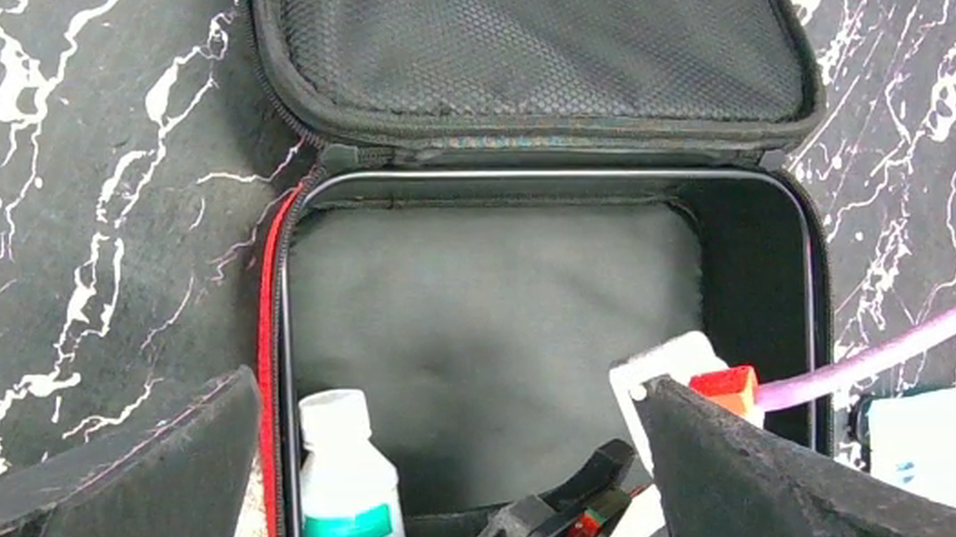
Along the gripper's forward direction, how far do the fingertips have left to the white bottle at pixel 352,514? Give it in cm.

4.3 centimeters

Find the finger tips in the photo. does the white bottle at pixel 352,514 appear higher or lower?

Lower

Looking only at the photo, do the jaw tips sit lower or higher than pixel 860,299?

Lower

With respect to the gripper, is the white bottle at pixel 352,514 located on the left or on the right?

Left

